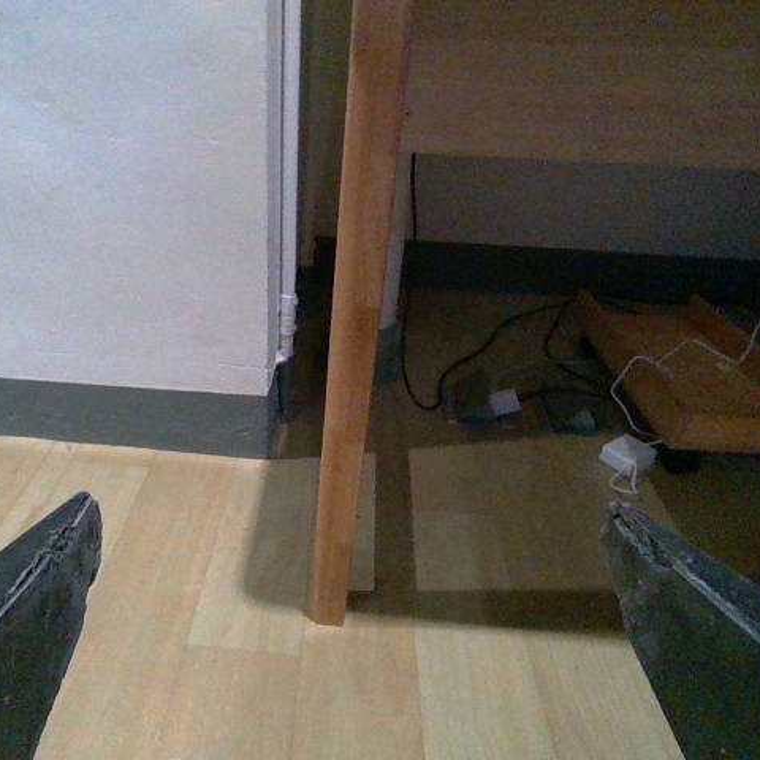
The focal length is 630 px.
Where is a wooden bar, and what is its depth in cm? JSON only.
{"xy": [360, 182], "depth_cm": 42.4}
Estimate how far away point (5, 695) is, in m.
0.075
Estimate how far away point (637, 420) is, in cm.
102.6
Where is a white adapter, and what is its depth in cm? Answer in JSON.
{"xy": [627, 455], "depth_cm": 93.2}
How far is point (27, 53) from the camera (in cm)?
64.7
